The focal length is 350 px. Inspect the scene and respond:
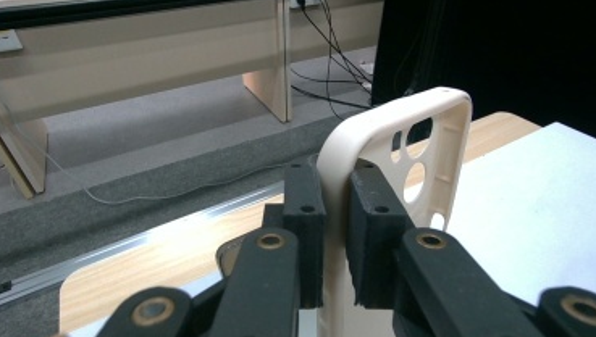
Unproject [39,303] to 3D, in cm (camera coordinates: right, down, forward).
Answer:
(-82.4, 43.3, 112.1)

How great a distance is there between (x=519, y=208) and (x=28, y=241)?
159.7 cm

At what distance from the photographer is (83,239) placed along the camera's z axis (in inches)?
52.73

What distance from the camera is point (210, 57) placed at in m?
1.568

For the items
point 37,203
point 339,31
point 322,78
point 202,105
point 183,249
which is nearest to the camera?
point 183,249

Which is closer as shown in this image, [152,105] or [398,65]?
[398,65]

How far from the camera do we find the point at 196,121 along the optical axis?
6.514ft

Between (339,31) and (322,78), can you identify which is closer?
(339,31)

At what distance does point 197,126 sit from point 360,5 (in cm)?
106.5

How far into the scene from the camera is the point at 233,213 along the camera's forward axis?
19.41 inches

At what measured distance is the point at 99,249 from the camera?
130.3 centimetres

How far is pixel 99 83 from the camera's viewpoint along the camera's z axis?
141.7 centimetres

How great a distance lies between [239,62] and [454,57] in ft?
3.098

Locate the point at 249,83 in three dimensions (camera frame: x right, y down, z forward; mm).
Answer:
(-307, -543, 2216)

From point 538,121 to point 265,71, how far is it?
4.241 feet

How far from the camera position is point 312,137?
183.2cm

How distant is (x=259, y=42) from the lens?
1.623m

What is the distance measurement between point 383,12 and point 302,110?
30.19 inches

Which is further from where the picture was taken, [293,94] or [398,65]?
[293,94]

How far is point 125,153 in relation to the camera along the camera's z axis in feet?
5.774

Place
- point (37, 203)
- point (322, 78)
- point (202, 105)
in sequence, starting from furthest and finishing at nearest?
point (322, 78)
point (202, 105)
point (37, 203)

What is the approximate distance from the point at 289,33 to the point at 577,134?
1.300m

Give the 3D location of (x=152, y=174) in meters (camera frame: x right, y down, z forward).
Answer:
(-0.673, 0.029, 1.626)
